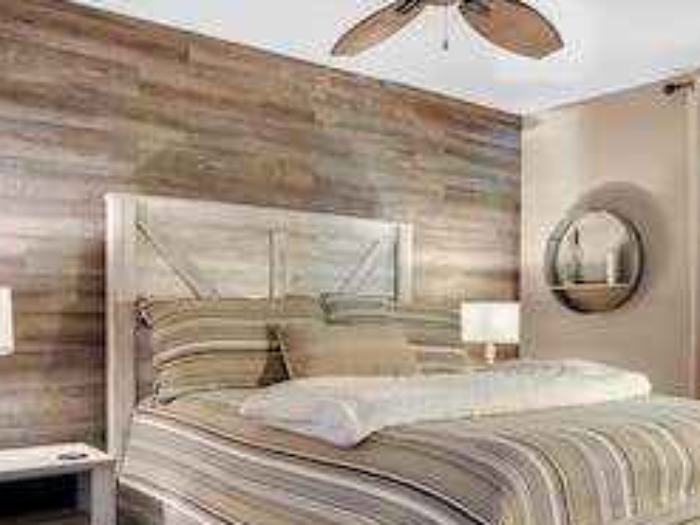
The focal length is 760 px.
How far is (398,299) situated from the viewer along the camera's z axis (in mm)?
4441

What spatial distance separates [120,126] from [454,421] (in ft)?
7.29

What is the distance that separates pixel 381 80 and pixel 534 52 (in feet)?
5.78

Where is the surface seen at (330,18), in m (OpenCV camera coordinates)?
(-0.08, -1.11, 3.62)

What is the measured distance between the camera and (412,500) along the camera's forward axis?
1835 mm

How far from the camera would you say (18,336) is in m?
3.30

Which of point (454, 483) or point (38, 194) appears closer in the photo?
point (454, 483)

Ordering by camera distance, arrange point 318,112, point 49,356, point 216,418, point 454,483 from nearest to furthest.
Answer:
point 454,483
point 216,418
point 49,356
point 318,112

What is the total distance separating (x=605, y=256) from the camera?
15.3ft

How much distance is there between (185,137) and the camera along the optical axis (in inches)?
150

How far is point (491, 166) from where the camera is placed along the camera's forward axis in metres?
5.16

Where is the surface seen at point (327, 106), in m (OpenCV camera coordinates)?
(-0.12, -0.86, 4.37)

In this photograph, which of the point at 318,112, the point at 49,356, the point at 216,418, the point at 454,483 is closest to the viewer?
the point at 454,483

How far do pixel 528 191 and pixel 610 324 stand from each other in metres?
1.12

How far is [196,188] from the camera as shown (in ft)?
12.6

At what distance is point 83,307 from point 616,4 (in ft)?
8.85

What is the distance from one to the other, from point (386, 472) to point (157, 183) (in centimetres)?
224

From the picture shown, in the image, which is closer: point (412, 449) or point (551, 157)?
point (412, 449)

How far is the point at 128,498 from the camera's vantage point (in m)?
3.19

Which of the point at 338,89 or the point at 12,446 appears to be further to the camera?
the point at 338,89

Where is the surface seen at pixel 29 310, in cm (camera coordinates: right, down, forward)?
(-137, 22, 333)

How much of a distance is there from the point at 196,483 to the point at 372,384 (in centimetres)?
74

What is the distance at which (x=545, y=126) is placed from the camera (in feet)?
16.9
